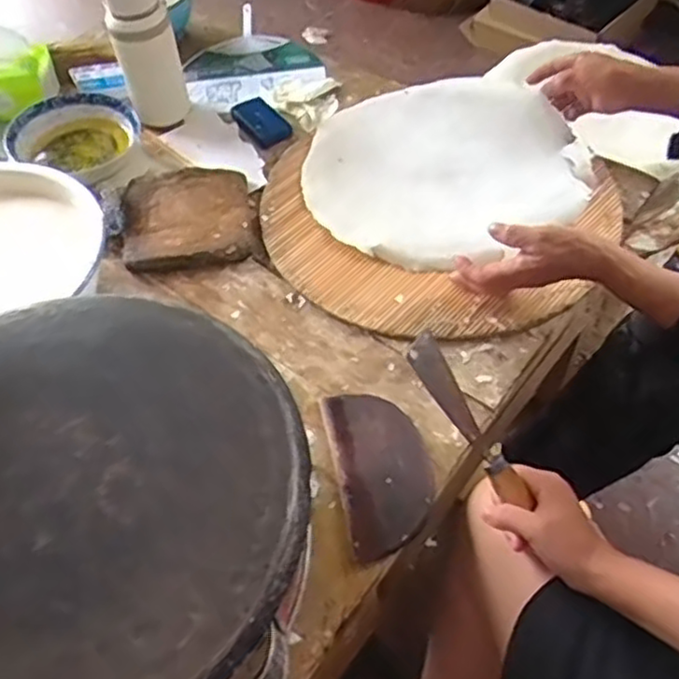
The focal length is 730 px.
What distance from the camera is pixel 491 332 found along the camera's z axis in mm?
759

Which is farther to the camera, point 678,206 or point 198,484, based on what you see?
point 678,206

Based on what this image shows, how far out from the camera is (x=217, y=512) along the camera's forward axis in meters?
0.493

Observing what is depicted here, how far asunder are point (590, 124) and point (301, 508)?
0.762 m

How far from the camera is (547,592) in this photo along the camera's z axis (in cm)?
56.1

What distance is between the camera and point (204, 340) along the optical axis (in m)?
0.578

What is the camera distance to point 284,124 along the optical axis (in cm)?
98.1

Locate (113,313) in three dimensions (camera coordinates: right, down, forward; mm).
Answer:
(-191, -22, 610)

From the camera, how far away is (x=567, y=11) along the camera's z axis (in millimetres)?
1966

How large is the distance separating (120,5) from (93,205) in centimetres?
30.7

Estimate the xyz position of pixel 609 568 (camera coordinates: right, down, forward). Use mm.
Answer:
(193, 163, 526)

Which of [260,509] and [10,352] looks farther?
[10,352]

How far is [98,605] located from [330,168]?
619 mm

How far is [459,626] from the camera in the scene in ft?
2.239

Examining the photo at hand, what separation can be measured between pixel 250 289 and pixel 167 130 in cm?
36.4

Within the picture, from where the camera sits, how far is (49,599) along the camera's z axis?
0.451m

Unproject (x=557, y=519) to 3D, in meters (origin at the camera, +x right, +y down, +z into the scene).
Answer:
(0.160, 0.132, 0.539)

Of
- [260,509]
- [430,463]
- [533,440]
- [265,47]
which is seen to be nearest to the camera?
[260,509]

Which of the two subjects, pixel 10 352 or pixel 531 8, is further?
pixel 531 8

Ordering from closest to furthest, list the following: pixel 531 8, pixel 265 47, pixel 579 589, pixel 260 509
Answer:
1. pixel 260 509
2. pixel 579 589
3. pixel 265 47
4. pixel 531 8

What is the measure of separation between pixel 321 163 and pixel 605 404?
0.447m

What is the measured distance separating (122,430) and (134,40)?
2.029ft

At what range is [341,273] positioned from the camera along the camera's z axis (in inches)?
31.83
